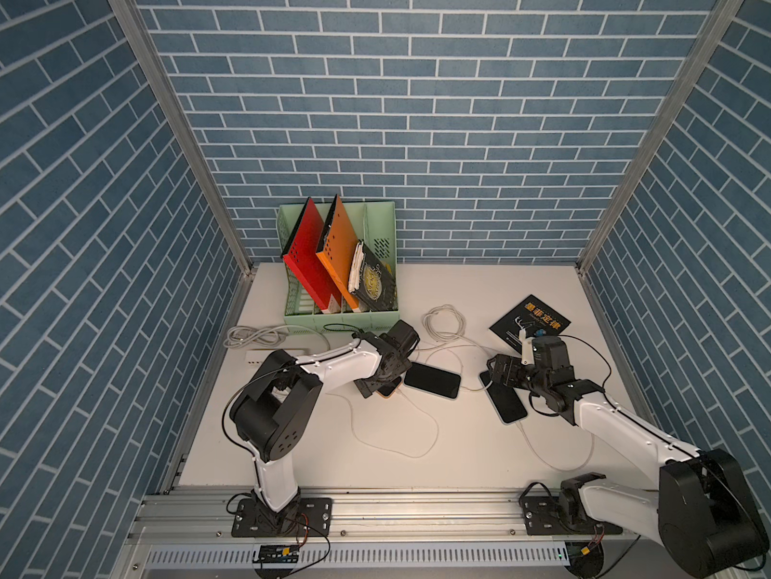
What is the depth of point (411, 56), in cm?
78.1
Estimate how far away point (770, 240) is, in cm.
64.2
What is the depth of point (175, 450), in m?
0.884
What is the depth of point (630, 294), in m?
1.042
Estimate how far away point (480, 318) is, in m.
1.086
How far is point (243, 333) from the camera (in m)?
1.012
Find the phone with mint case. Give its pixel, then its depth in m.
(440, 380), 0.951 m
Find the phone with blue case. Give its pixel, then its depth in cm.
(505, 401), 91.6 cm
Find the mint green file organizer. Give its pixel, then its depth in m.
(374, 224), 1.068 m
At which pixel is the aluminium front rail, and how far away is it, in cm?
(225, 520), 74.9 cm
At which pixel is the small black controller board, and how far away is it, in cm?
(288, 553), 73.2 cm
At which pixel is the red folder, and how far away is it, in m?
(299, 251), 0.864 m
